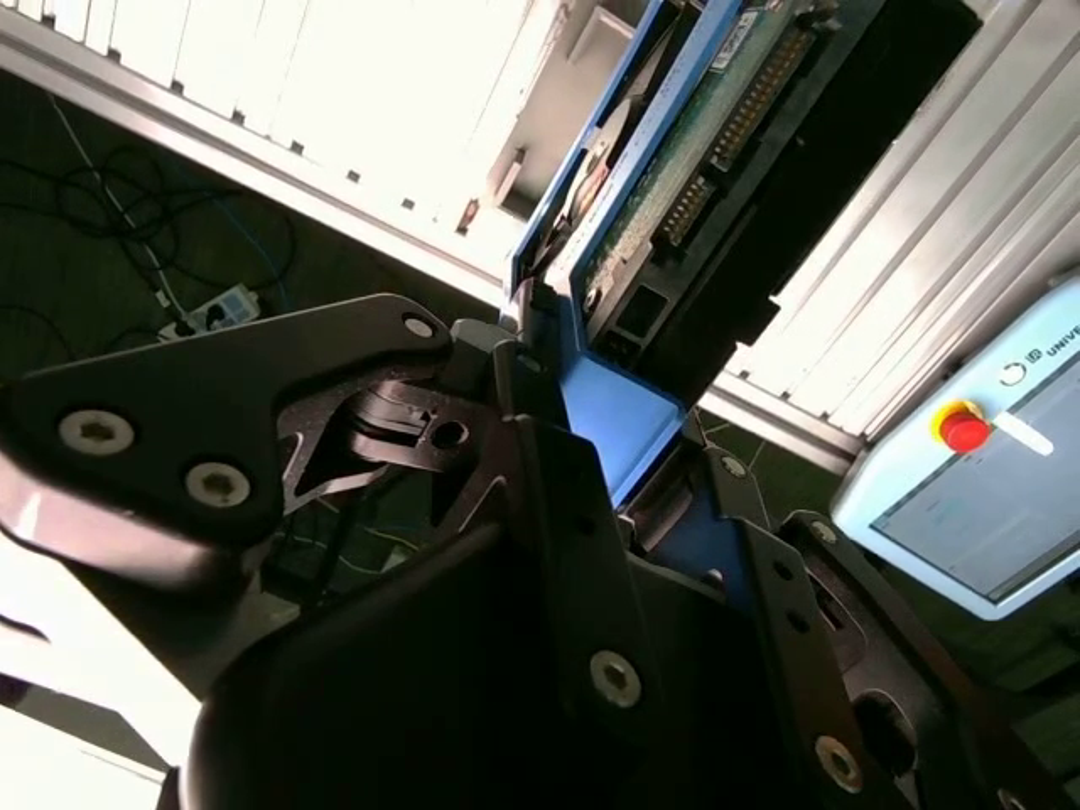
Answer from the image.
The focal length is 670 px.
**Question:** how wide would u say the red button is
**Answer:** 30 millimetres

